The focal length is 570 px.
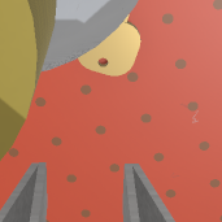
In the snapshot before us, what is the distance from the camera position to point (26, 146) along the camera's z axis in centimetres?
24.8

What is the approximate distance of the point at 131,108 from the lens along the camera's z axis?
238mm

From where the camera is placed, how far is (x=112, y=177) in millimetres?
254

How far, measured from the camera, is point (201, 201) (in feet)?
0.85
